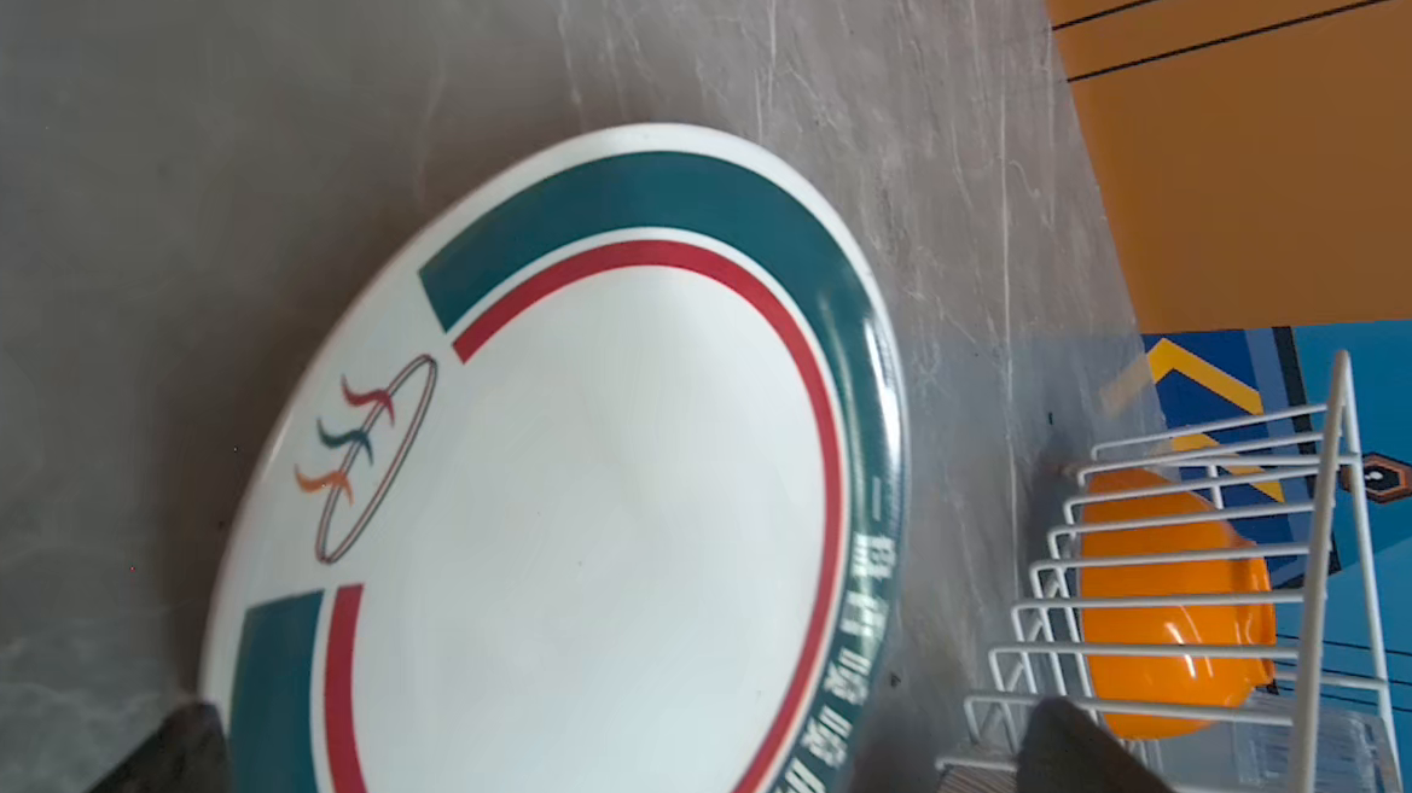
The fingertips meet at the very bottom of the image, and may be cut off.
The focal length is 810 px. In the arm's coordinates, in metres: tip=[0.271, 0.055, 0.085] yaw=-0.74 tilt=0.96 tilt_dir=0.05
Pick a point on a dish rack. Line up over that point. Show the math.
Dish rack: at (1050, 653)
Spot straight below the gripper: (351, 649)
Gap right in the picture ≈ 0.322 m
Gap up in the picture ≈ -0.057 m
Picture right, in the arm's axes = (cos(yaw), sin(yaw)) = (cos(-0.74), sin(-0.74)) = (0.738, -0.674)
Picture up, in the arm's axes = (-sin(yaw), cos(yaw)) = (0.674, 0.738)
Move = gap right * picture right + gap up * picture up = 0.322 * (0.738, -0.674) + (-0.057) * (0.674, 0.738) = (0.199, -0.259) m
New position = tip + move = (0.271, 0.055) + (0.199, -0.259) = (0.470, -0.204) m
Length of the move = sqrt(0.199^2 + (-0.259)^2) = 0.327 m
Lined up before moving (within 0.02 m)? 0.327 >= 0.02, so no
